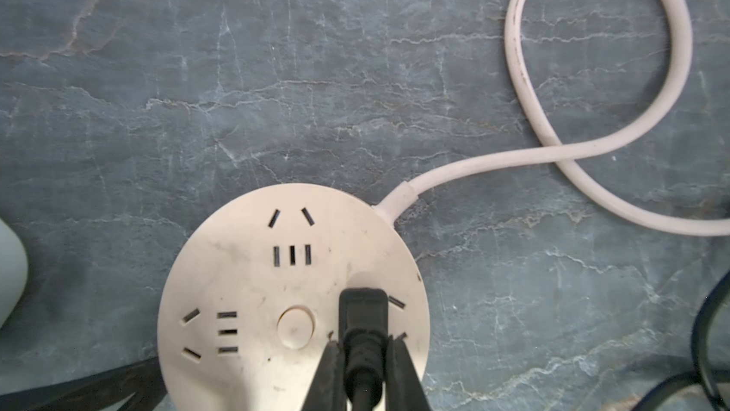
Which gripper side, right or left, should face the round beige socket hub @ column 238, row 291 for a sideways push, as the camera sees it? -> left
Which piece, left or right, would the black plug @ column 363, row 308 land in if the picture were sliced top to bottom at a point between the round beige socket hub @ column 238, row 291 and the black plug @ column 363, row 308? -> right
